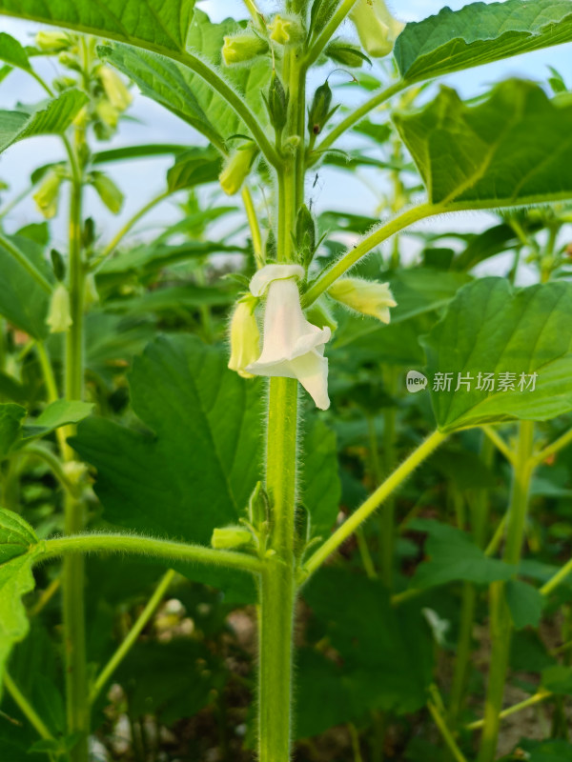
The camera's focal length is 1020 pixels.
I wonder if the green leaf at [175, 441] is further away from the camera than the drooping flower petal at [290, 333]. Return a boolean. true
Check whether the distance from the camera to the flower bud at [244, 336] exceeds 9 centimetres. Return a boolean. true
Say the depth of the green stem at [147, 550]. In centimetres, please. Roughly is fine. That's 22 centimetres.
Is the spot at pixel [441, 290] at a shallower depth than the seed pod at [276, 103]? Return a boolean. false
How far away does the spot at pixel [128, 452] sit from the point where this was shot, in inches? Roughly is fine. About 11 inches.
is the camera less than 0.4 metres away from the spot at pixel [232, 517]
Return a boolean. true
